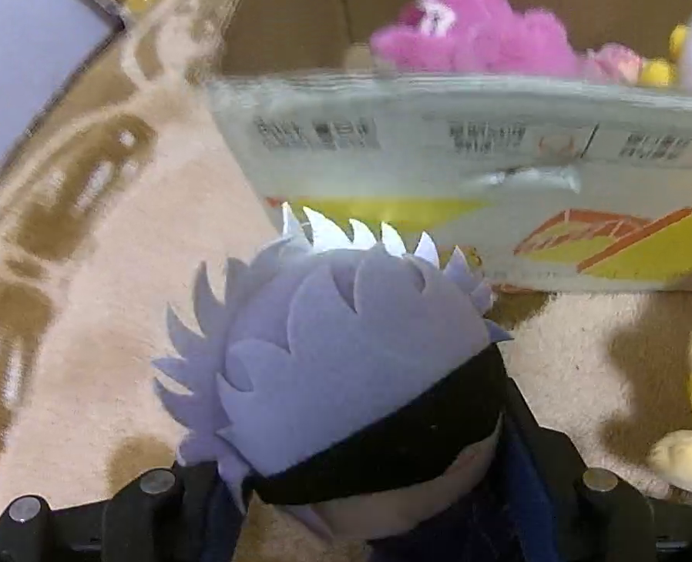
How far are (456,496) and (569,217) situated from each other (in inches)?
3.03

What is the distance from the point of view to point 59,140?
282 mm

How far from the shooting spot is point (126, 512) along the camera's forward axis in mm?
68

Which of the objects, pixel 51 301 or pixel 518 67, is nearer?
pixel 518 67

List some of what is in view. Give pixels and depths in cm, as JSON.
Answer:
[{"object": "black blindfold", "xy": [398, 441], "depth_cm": 8.3}, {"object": "cardboard box", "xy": [539, 181], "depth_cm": 10.3}]

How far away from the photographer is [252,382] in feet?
0.277

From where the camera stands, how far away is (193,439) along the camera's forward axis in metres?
0.087

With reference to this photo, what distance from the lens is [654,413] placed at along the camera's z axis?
145mm

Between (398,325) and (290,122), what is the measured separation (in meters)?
0.045

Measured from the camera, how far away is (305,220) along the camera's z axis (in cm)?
12.8

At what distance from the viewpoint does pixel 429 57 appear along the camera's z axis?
6.08 inches

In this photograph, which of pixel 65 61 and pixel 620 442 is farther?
pixel 65 61

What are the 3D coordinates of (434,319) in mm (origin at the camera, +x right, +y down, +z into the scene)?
(17, 8, 92)

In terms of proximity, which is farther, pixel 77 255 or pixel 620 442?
pixel 77 255

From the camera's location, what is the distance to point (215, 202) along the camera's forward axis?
213 millimetres

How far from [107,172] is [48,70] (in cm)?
99.0

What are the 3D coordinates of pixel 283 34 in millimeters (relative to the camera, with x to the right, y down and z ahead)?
(-20, -76, 133)
